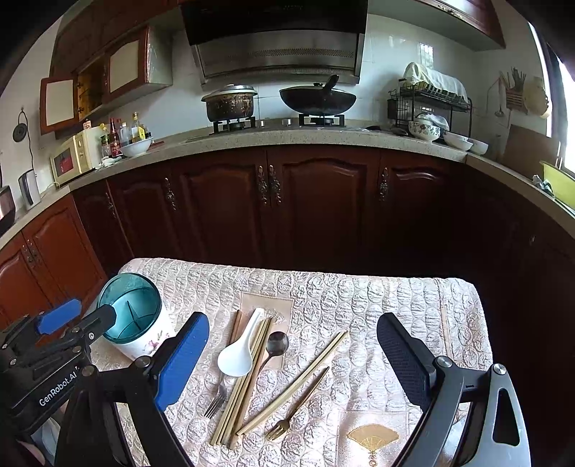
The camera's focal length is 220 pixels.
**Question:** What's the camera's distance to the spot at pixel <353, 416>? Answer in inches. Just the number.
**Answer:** 9

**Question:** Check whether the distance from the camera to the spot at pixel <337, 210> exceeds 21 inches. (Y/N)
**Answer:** Y.

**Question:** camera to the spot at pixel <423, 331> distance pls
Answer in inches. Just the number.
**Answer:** 13

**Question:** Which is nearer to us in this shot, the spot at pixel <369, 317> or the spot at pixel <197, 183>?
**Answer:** spot at pixel <369, 317>

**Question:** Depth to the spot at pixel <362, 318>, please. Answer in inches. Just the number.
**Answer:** 14

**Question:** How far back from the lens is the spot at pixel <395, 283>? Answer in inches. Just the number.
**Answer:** 15

